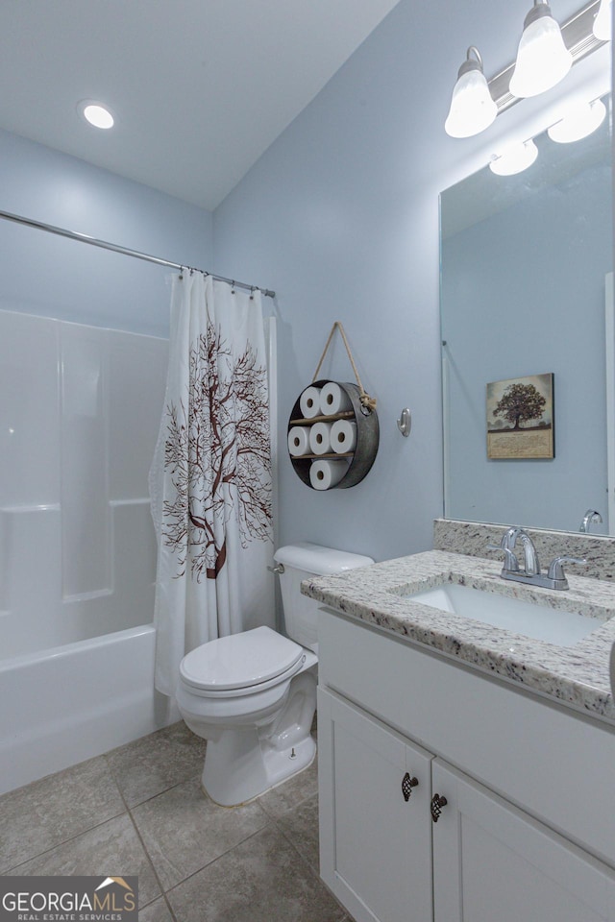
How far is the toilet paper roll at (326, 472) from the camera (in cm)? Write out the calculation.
Endpoints: (309, 470), (347, 470)
Physical size ≈ 14.7 cm
Size in pixels = 347 - 309 = 38 px
Focal length ≈ 440 px
Distance = focal length · physical size / size in pixels = 440 · 14.7 / 38 = 170.2 cm
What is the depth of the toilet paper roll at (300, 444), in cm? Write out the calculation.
Endpoints: (299, 425), (299, 458)
Physical size ≈ 13.5 cm
Size in pixels = 458 - 425 = 33 px
Distance = focal length · physical size / size in pixels = 440 · 13.5 / 33 = 180.0 cm
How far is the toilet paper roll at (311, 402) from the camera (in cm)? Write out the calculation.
Endpoints: (310, 385), (310, 419)
Physical size ≈ 13.8 cm
Size in pixels = 419 - 385 = 34 px
Distance = focal length · physical size / size in pixels = 440 · 13.8 / 34 = 178.6 cm
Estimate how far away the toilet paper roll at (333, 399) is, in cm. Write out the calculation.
Endpoints: (334, 382), (334, 416)
Physical size ≈ 13.3 cm
Size in pixels = 416 - 382 = 34 px
Distance = focal length · physical size / size in pixels = 440 · 13.3 / 34 = 172.1 cm
